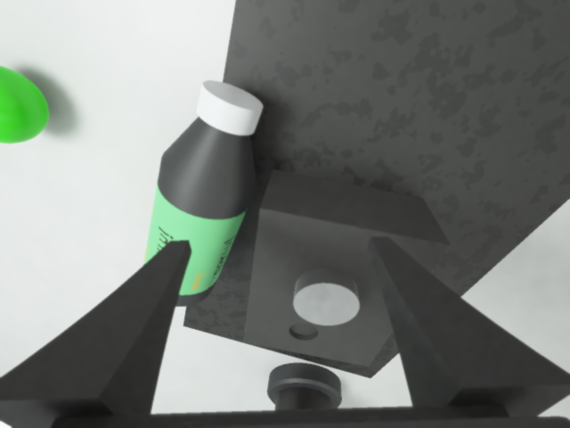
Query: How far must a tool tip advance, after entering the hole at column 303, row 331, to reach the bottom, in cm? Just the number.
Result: 0.5
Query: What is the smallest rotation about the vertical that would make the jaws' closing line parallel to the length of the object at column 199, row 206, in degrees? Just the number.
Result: 67
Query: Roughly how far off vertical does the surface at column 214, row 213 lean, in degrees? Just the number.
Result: 63
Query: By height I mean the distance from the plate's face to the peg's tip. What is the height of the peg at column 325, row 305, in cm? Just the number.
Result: 1.2
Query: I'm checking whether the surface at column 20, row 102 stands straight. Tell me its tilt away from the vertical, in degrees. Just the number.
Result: 13
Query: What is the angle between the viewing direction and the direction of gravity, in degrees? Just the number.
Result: 35
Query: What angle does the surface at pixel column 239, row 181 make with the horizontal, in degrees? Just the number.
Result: 56
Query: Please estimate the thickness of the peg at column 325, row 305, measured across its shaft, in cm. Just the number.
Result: 3.9
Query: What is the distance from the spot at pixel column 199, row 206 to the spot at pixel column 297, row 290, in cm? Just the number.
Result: 7.4
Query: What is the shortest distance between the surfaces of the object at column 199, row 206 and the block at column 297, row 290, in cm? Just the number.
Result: 0.6
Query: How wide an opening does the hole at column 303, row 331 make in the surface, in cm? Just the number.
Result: 2.2
